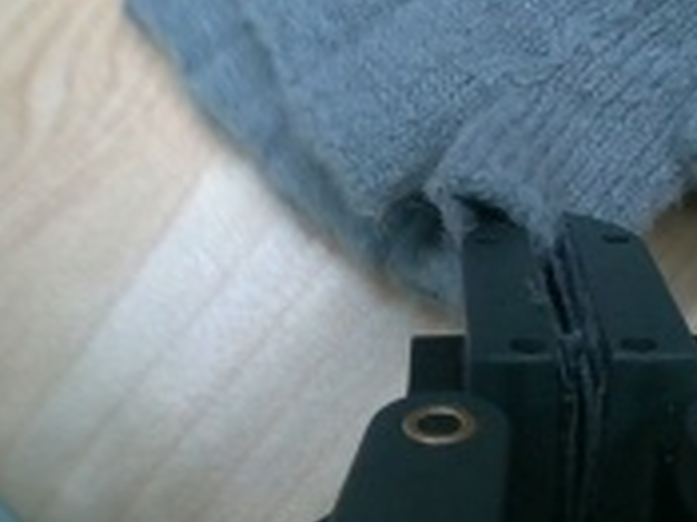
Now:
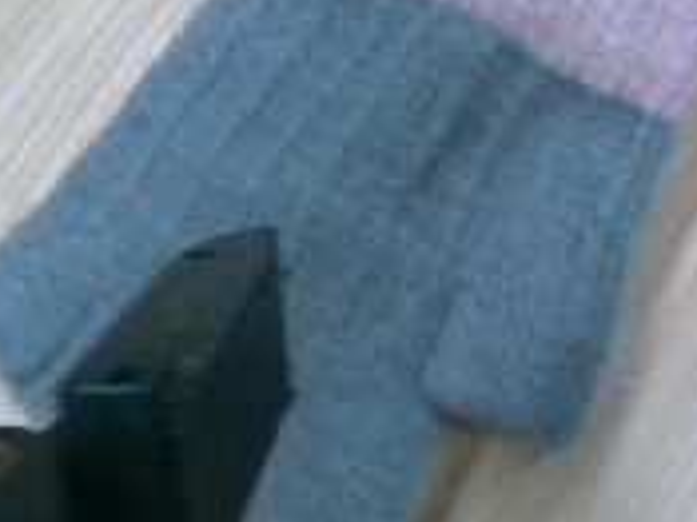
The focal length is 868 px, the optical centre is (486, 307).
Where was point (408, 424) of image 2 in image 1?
[645, 163]
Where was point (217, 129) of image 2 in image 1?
out of view
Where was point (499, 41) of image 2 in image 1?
out of view
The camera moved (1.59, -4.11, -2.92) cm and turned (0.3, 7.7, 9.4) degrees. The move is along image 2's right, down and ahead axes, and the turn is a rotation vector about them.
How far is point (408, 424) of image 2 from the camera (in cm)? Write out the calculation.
In image 1: (645, 163)
Lens distortion: small
With the camera's turn undone = (645, 163) rotated by (-0.3, -7.7, -9.4) degrees = (502, 155)
Parallax in y = 155 − 424 = -269 px
Pixels from centre = 155 − 307 = -152 px
Depth = (focal length × move down − pixels from centre × move ahead) / parallax = (868 × (-4.11) − (-152) × (-2.92)) / (-269) = (-3567.48 − 443.84) / (-269) = -4011.32 / (-269) = 14.9 cm
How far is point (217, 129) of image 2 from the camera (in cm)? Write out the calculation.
In image 1: out of view, so can't triangulate
Depth by eye ≈ 16.1 cm
